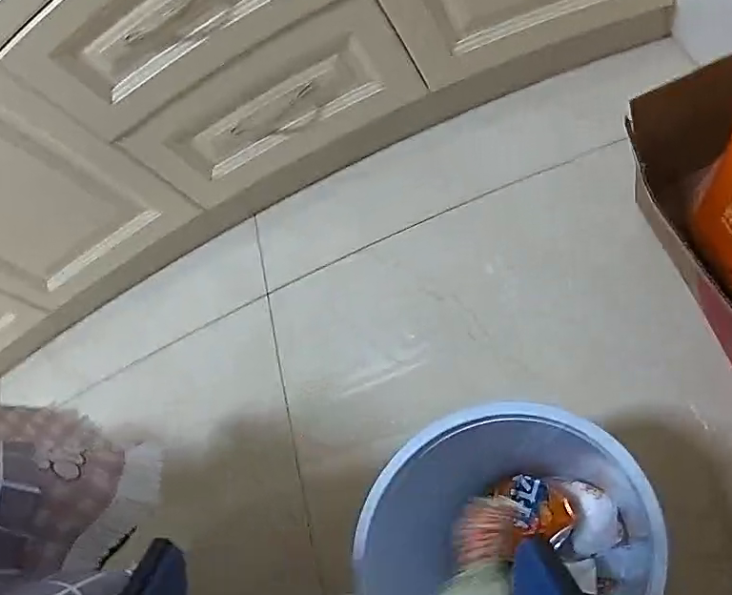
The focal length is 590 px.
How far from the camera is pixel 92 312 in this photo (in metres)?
1.101

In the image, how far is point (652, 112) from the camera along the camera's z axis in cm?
58.2

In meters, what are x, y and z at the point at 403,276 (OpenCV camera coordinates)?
(0.053, -0.031, 0.839)

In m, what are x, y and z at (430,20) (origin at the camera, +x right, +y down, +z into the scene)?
(0.085, -0.372, 0.721)

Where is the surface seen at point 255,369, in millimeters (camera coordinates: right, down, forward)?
(-168, 108, 884)

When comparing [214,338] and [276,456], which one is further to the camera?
[214,338]

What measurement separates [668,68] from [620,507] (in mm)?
675

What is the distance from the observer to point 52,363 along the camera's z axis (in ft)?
3.687

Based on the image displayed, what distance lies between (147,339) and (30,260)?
26.1 centimetres

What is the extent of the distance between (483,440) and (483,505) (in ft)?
0.395

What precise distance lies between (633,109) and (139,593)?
64.4 cm

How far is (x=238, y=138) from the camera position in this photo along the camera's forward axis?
0.831 m

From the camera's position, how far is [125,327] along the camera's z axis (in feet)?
3.452

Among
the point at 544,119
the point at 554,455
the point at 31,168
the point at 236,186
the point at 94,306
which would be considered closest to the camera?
the point at 554,455

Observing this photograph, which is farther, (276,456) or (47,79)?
(276,456)

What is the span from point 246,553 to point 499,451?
444 millimetres

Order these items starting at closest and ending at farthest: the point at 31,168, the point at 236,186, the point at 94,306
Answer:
1. the point at 31,168
2. the point at 236,186
3. the point at 94,306

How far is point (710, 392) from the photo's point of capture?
61.0 centimetres

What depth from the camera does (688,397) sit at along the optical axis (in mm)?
620

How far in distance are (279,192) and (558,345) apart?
1.675ft

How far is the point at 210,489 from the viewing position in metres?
0.839

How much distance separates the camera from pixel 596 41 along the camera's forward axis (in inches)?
31.53
